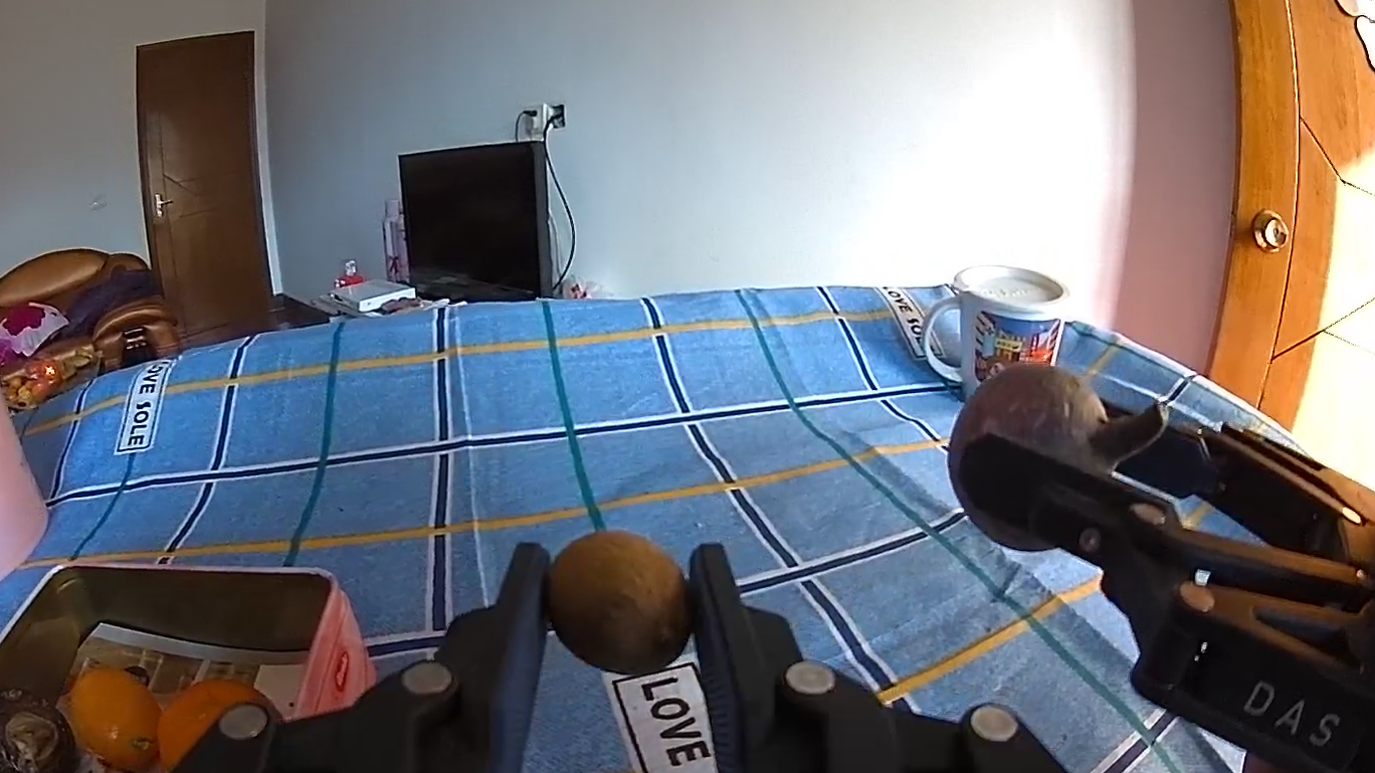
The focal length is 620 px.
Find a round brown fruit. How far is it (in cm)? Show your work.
Position in the image: (616, 597)
Edge pixels: (547, 602), (689, 602)
Apparent size = 689 - 547 = 142 px
True size ≈ 2.5 cm
Depth = focal length · true size / apparent size = 620 · 2.5 / 142 = 10.9 cm
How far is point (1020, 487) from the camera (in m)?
0.111
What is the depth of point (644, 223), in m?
1.552
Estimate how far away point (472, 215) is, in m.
1.760
